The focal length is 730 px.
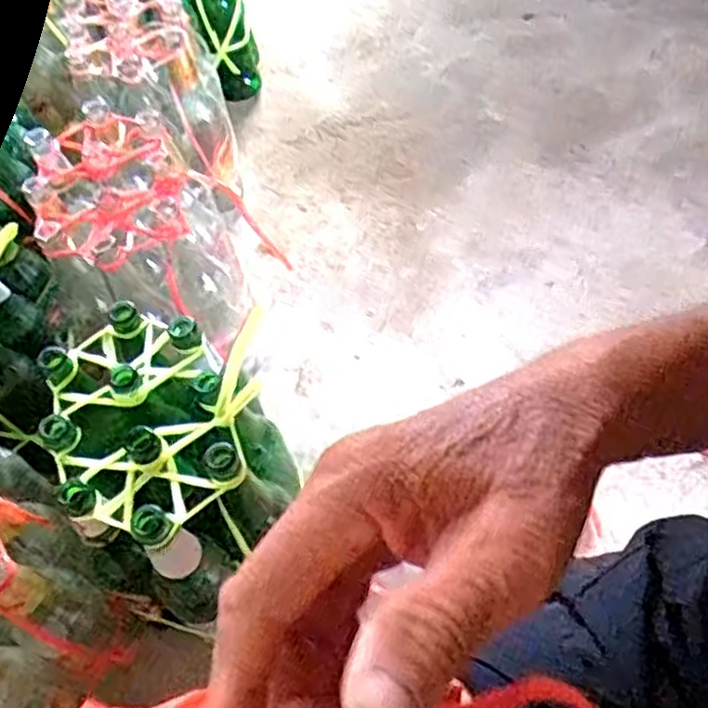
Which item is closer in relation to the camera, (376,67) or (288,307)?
(288,307)

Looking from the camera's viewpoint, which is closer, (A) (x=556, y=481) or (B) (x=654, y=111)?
(A) (x=556, y=481)

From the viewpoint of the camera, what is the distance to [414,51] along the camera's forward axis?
4.427 ft

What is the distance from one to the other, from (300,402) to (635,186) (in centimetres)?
60.8

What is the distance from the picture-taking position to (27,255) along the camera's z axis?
2.726 ft

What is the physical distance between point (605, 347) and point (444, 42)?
1.262m

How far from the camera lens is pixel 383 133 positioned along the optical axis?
3.950 ft

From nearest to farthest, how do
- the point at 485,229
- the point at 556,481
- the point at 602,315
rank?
1. the point at 556,481
2. the point at 602,315
3. the point at 485,229

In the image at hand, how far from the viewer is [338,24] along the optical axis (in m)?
1.391

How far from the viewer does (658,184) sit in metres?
1.098

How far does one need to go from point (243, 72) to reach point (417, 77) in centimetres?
30.6

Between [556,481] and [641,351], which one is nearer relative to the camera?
[556,481]

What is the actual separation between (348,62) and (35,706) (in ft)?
3.665

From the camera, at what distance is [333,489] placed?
210 millimetres

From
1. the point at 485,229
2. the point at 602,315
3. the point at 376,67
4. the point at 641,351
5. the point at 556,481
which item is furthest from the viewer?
the point at 376,67

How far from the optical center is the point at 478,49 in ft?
4.379

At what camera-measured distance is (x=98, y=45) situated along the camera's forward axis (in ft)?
3.107

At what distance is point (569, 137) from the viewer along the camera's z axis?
1160 millimetres

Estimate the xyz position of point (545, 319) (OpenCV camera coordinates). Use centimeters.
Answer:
(25.3, -4.6, 96.6)

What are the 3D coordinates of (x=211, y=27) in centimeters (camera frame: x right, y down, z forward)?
(-22.6, -51.8, 116.0)

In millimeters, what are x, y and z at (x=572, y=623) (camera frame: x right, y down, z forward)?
(100, 123, 333)

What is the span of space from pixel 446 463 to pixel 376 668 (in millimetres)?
62

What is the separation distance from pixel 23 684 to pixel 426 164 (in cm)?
88.7
